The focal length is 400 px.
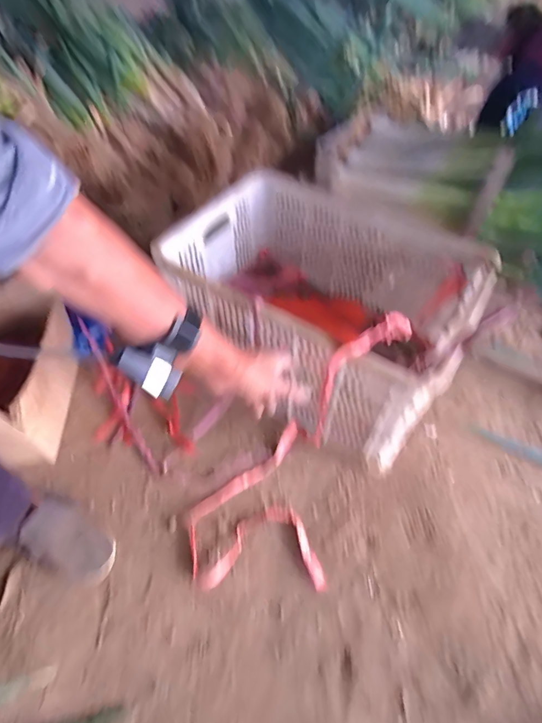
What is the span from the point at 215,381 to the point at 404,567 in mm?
480

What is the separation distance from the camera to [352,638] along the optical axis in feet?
1.968

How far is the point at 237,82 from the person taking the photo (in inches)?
63.11

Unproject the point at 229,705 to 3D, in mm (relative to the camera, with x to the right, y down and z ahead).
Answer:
(-59, 489, 556)

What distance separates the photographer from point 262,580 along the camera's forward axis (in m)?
0.661

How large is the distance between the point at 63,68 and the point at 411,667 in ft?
6.238

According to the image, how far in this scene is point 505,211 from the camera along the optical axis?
2.484 ft

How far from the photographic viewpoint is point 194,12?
182.6cm

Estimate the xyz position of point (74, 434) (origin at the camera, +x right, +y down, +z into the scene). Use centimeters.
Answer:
(-41.7, 15.6, 83.8)

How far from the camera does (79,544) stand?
25.79 inches

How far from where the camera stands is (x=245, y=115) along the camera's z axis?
1.522 meters

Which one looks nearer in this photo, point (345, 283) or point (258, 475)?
point (258, 475)

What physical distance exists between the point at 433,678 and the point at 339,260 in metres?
0.796

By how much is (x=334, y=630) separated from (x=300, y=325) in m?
0.477

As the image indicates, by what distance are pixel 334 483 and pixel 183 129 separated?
1287 millimetres

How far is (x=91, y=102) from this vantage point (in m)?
1.359

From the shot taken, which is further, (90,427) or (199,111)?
(199,111)

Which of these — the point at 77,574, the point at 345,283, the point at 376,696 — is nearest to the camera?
the point at 376,696

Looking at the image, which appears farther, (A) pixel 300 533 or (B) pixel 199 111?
(B) pixel 199 111

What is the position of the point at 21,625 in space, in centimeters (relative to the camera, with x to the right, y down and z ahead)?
(-38.6, 40.8, 60.7)

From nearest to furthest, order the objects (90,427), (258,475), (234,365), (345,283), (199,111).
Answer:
(234,365)
(258,475)
(90,427)
(345,283)
(199,111)

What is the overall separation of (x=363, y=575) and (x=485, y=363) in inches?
23.36

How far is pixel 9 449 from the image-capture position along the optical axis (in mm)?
690
